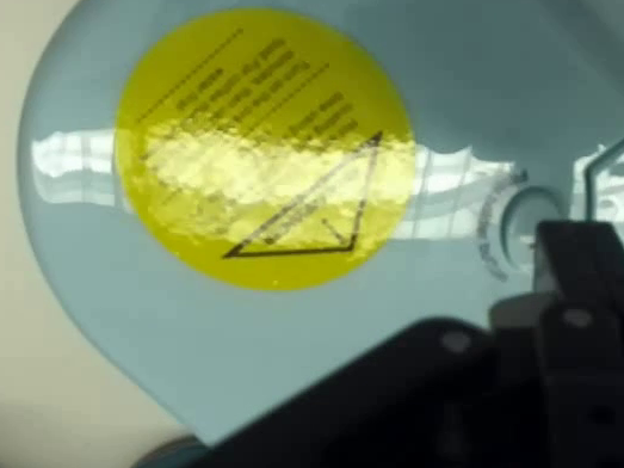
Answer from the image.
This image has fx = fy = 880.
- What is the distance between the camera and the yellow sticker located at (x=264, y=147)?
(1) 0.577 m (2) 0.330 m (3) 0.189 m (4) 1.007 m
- (3)
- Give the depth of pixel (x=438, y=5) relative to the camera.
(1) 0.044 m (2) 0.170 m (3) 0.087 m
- (2)
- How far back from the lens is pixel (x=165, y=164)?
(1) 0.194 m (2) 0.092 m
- (1)
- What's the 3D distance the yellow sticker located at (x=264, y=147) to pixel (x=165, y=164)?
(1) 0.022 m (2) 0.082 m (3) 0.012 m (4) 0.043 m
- (1)
